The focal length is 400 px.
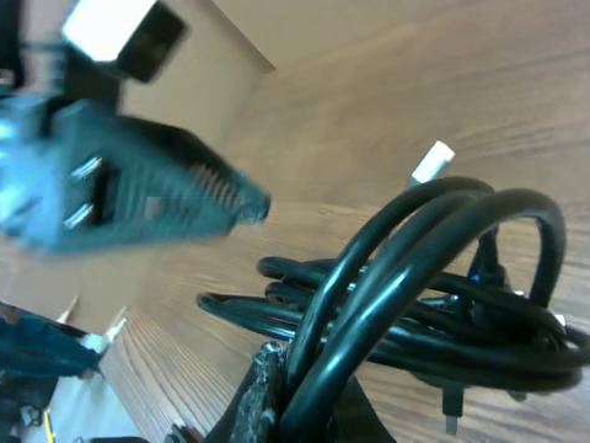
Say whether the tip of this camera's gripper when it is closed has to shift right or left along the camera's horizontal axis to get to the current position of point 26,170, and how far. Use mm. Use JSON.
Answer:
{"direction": "left", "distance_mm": 118}

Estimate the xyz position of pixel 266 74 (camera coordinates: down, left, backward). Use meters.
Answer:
(-0.392, 0.076, -1.065)

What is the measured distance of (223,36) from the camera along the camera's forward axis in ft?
3.287

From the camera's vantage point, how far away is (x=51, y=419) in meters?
3.185

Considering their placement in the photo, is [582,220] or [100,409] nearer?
[582,220]

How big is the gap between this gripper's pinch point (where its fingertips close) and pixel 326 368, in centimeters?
2.9

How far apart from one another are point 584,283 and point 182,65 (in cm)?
92.0

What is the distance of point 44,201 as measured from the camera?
0.168 metres

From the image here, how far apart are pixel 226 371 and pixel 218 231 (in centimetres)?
44.7

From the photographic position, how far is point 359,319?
6.9 cm

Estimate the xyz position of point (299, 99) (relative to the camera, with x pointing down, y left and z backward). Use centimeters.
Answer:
(-26.0, -1.0, -84.8)

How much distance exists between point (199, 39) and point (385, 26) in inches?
18.55

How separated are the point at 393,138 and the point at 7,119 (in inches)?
18.20

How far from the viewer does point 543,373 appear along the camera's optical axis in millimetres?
101

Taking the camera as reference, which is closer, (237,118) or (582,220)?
(582,220)

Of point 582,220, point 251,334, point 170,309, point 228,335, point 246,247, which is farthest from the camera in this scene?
point 170,309

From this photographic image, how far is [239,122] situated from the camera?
3.364 ft

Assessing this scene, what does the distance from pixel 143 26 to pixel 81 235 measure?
10.4cm

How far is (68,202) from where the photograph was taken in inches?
6.64

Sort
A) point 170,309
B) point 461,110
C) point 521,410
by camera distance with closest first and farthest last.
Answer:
1. point 521,410
2. point 461,110
3. point 170,309

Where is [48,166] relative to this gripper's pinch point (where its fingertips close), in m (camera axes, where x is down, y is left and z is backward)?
(-0.057, 0.105, -0.071)

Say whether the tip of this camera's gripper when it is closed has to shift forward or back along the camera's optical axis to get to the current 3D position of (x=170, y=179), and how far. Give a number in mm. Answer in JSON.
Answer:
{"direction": "forward", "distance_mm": 77}

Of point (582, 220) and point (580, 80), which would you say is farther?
point (580, 80)

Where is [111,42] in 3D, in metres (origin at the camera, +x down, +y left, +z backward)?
(-0.085, 0.087, -0.192)

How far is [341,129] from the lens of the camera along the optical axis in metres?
0.669

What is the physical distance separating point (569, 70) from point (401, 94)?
0.234m

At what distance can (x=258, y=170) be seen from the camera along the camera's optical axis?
0.812 m
